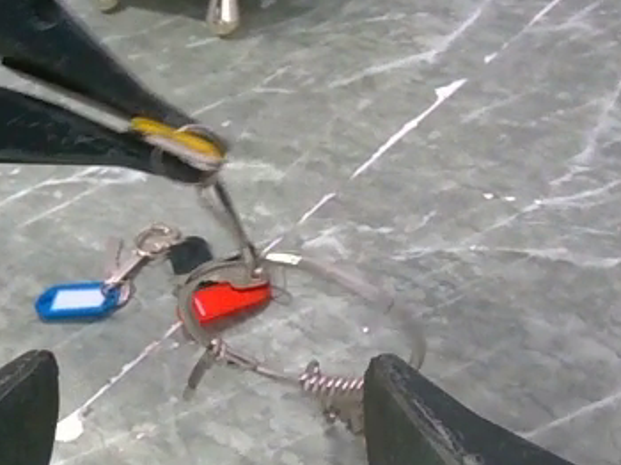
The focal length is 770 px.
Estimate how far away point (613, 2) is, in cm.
47.0
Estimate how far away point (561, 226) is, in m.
0.371
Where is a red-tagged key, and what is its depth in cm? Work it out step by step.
Location: (219, 302)
Edge pixels: (192, 309), (270, 287)
Apparent size = sqrt((270 - 192)**2 + (309 - 287)**2) = 81 px
Physical size ~ 4.1 cm
Distance = focal length * physical size / apparent size = 770 * 4.1 / 81 = 39.0 cm
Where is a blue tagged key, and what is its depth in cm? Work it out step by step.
Location: (73, 302)
Edge pixels: (34, 305), (124, 298)
Apparent size = sqrt((124 - 34)**2 + (305 - 298)**2) = 90 px
Physical size ~ 5.1 cm
Distance = focal length * physical size / apparent size = 770 * 5.1 / 90 = 43.6 cm
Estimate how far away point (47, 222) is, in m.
0.468
